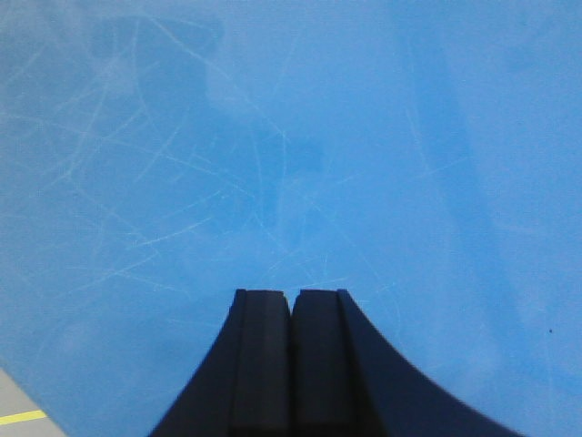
Prompt: Compare the depth of the surface at [252, 368] and the surface at [347, 96]. Which is farther? Format: JSON
Response: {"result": "surface at [347, 96]"}

Prompt: Of the surface at [366, 355] and the blue door located at [273, 137], which sits deeper in the scene? Format: JSON
Response: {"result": "blue door located at [273, 137]"}

Prompt: What's the depth to the surface at [52, 283] in centimetres? Format: JSON
Response: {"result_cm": 19.3}

Prompt: what depth is the surface at [375, 403] at
Report lengths in centimetres. Format: JSON
Response: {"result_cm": 6.8}

Prompt: How far away does the surface at [221, 76] sit from the point where this was shot in centimetres? Format: JSON
Response: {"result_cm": 18.7}

